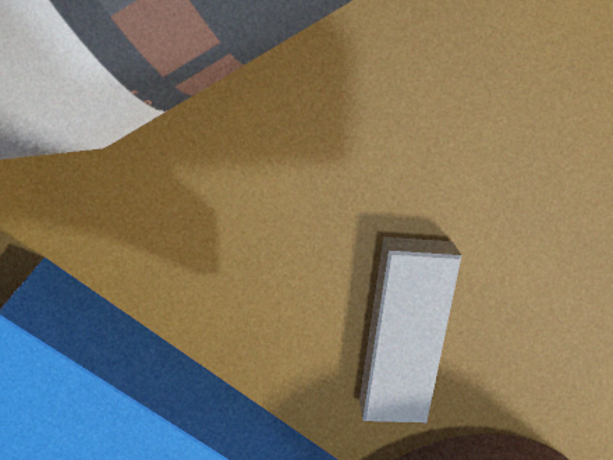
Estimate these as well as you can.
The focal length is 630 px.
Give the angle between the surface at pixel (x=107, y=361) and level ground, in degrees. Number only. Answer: 90
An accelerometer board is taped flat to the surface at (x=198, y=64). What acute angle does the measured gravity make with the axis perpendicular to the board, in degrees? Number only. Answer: 54
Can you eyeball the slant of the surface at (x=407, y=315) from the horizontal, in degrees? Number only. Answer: 0
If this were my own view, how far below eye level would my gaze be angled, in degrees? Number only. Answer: 68
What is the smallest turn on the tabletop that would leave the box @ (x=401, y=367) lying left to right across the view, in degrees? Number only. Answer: 85
